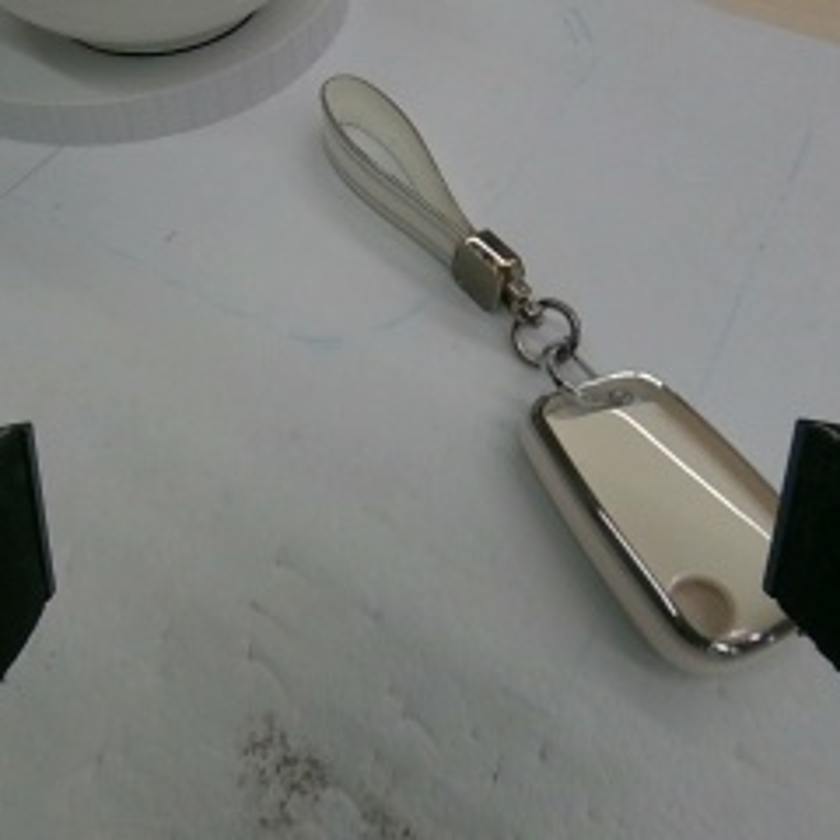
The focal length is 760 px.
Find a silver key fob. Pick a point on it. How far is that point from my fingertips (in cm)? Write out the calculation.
Where the fingertips would meet: pixel (385, 463), depth: about 11.2 cm
Silver key fob: pixel (666, 505), depth: about 15.9 cm
Ahead = object depth - fingertip depth = 15.9 - 11.2 = 4.7 cm
Right of the fingertips: about 6.3 cm
Down from the fingertips: about 1.2 cm
Straight-line distance = sqrt(ahead^2 + right^2 + down^2) = sqrt(4.7^2 + 6.3^2 + 1.2^2) = 8.0 cm
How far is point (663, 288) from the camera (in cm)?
20.7
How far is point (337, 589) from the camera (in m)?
0.166
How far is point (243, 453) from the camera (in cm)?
18.3
